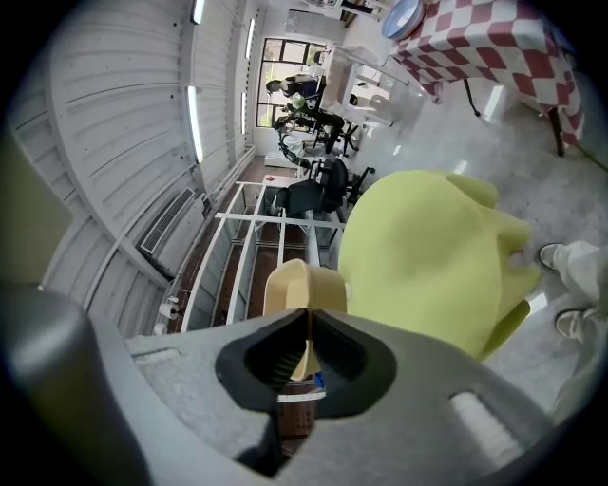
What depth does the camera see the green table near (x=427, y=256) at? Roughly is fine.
25 cm.

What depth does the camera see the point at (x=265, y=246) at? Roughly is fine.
250 cm.

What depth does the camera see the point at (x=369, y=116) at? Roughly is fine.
114 cm.

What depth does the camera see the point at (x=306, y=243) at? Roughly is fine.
249 cm.

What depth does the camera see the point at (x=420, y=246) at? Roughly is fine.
27 cm.

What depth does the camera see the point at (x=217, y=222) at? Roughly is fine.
278 cm.

